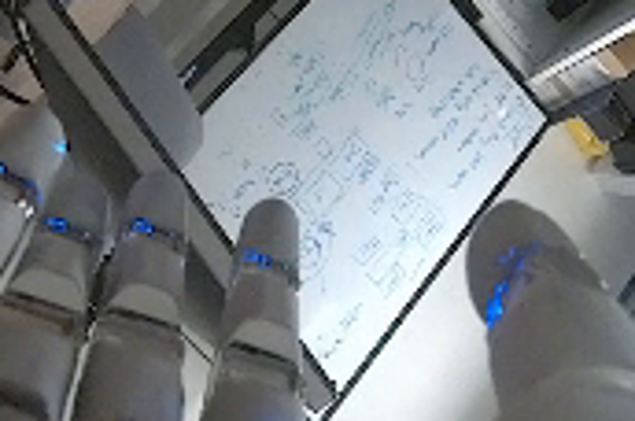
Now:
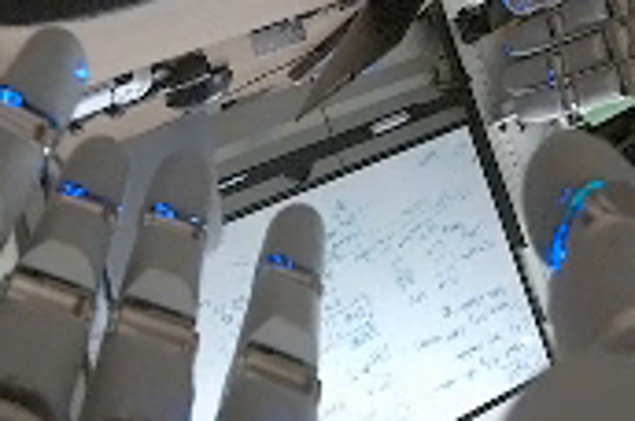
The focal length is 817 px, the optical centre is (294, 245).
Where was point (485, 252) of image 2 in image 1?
[447, 39]
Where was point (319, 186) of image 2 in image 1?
[269, 44]
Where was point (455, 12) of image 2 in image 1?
out of view
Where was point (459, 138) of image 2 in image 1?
out of view
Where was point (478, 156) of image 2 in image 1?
out of view
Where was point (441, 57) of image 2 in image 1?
out of view
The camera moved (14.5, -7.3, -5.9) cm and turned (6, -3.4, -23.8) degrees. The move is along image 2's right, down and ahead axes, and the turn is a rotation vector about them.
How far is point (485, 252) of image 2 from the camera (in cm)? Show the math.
Same point in image 1: (447, 39)
Lens distortion: small, but non-square pixels can throw off triangulation
Depth ≈ 231.0 cm
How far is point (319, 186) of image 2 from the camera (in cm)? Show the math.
Same point in image 1: (269, 44)
Lens distortion: small, but non-square pixels can throw off triangulation
Depth ≈ 220.5 cm
